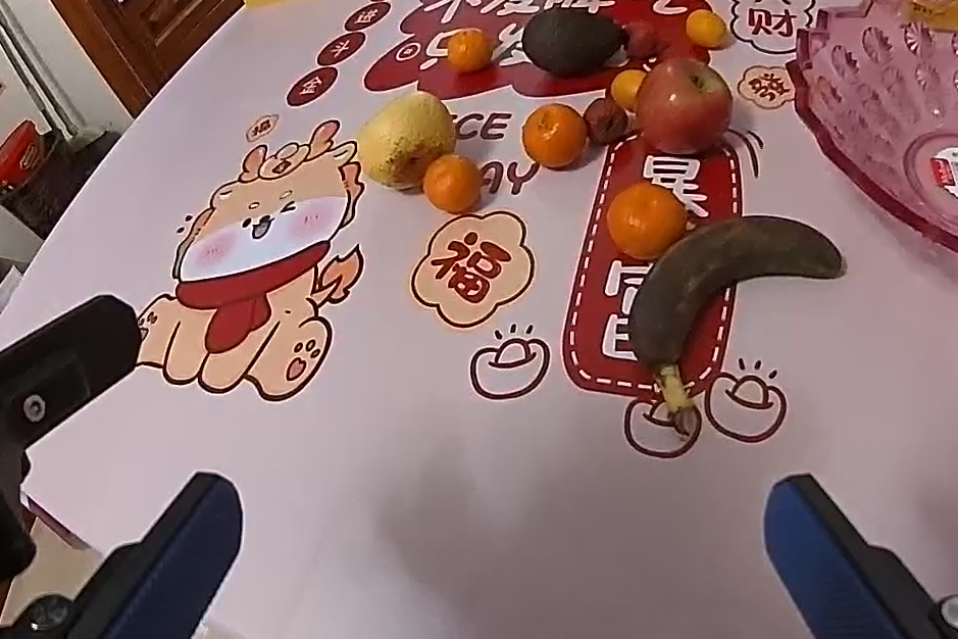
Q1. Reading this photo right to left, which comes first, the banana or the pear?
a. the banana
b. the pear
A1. a

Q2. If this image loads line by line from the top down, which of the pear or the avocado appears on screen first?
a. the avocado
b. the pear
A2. a

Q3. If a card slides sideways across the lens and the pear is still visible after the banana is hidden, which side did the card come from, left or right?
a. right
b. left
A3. a

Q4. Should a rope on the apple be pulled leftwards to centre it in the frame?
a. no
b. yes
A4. b

